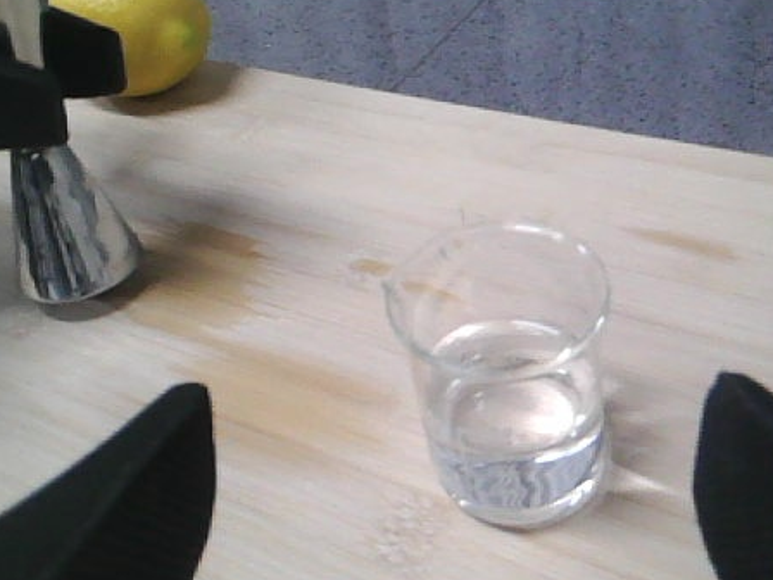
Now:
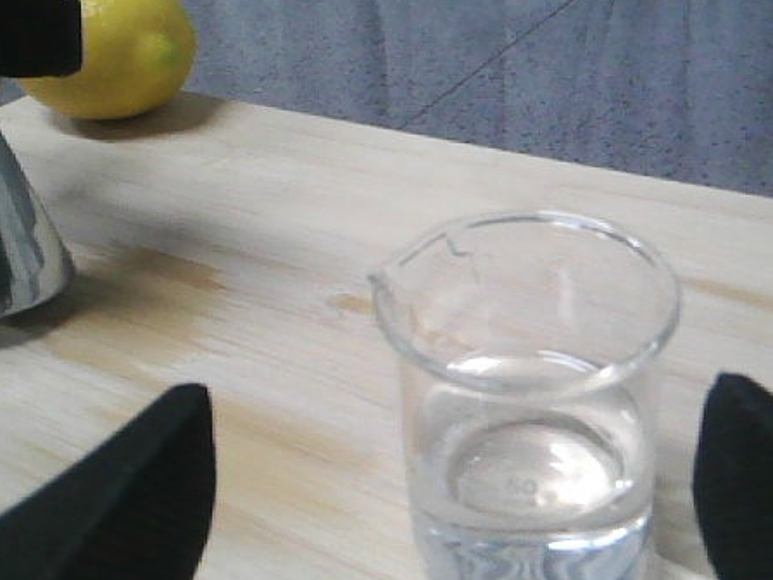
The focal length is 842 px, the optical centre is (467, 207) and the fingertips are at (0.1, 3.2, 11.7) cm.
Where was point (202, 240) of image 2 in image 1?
[241, 213]
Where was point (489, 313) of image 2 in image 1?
[473, 294]
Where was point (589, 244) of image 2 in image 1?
[547, 247]
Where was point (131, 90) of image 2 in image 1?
[159, 72]
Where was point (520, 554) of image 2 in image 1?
[506, 470]
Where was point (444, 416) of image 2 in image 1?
[447, 382]
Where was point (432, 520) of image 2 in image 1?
[441, 448]
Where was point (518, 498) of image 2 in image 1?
[503, 432]
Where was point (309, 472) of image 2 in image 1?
[349, 410]
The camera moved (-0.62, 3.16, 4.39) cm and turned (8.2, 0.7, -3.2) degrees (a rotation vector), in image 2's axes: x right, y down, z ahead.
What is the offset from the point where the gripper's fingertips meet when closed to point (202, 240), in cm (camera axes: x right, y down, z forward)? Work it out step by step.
In image 1: (241, 213)
Lens distortion: small
Without the rotation = (241, 213) rotated by (-8.2, -0.7, 3.2) degrees = (224, 321)
Parallax in y = 321 - 240 = 81 px
Pixels from centre = 321 - 207 = 114 px
Depth = (focal length * move down - pixels from centre * move ahead) / parallax = (842 * 3.16 - 114 * 4.39) / 81 = (2660.72 - 500.46) / 81 = 2160.26 / 81 = 26.7 cm
Right of the camera = (x - centre x) * depth / focal length = (202 - 467) * 26.7 / 842 = -8.4 cm
Down from the camera = (y - centre y) * depth / focal length = (240 - 207) * 26.7 / 842 = 1.0 cm
From the fingertips = (right, down, depth) - fingertips = (-8.4, 1.0, 26.7) - (0.1, 3.2, 11.7) = (-8.5, -2.2, 15.0) cm
Is that point where the fingertips would close? no
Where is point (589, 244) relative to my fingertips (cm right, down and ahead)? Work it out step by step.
In image 1: (547, 247)
Lens distortion: small
Without the rotation = (547, 247) rotated by (-8.2, -0.7, 3.2) degrees = (532, 374)
Parallax in y = 374 - 244 = 130 px
Pixels from centre = 374 - 207 = 167 px
Depth = (focal length * move down - pixels from centre * move ahead) / parallax = (842 * 3.16 - 167 * 4.39) / 130 = (2660.72 - 733.13) / 130 = 1927.59 / 130 = 14.8 cm
Right of the camera = (x - centre x) * depth / focal length = (589 - 467) * 14.8 / 842 = 2.1 cm
Down from the camera = (y - centre y) * depth / focal length = (244 - 207) * 14.8 / 842 = 0.7 cm
From the fingertips = (right, down, depth) - fingertips = (2.1, 0.7, 14.8) - (0.1, 3.2, 11.7) = (2.0, -2.5, 3.1) cm
Is that point where the fingertips would close? no
